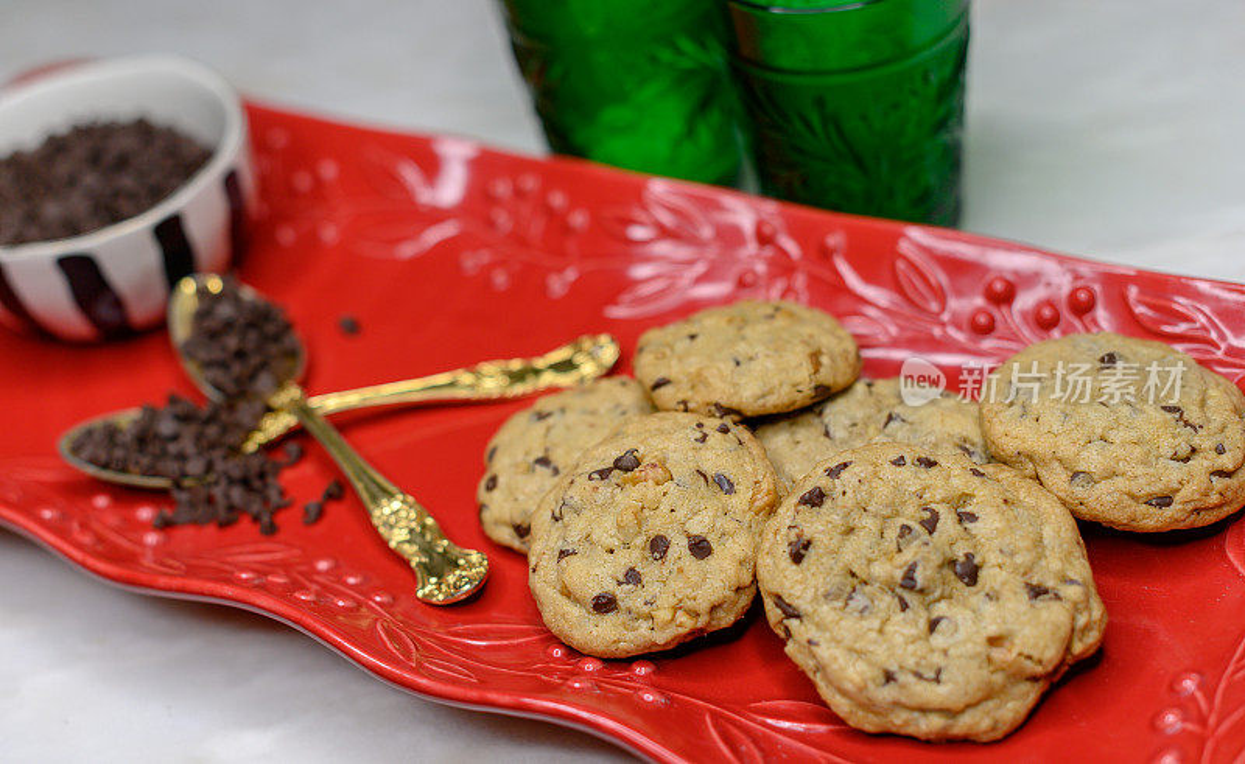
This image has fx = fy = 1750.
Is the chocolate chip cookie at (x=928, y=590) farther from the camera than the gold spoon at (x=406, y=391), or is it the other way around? In this photo, of the chocolate chip cookie at (x=928, y=590) and the gold spoon at (x=406, y=391), the more distant one is the gold spoon.
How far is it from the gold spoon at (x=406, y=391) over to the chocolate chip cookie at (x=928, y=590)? In the real scene, the gold spoon at (x=406, y=391) and the chocolate chip cookie at (x=928, y=590) are separated by 15.8 centimetres, point to point.
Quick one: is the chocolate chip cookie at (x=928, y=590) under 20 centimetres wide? Yep.
